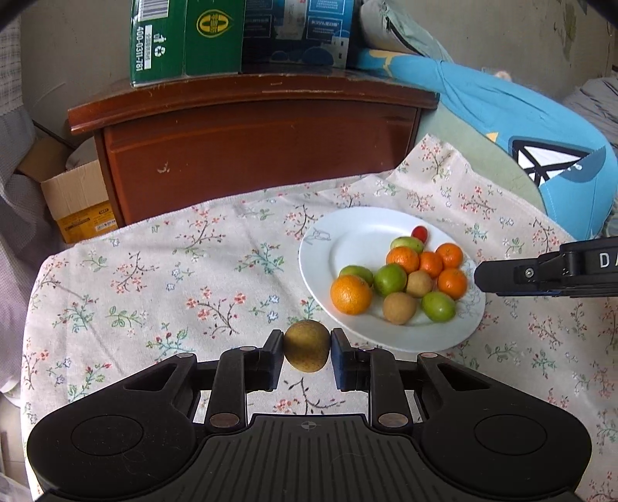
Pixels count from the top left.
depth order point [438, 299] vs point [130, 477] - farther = point [438, 299]
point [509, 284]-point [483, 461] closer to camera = point [483, 461]
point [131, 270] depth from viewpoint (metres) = 0.261
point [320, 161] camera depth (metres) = 0.376
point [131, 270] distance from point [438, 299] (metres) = 0.303
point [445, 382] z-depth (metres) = 0.072
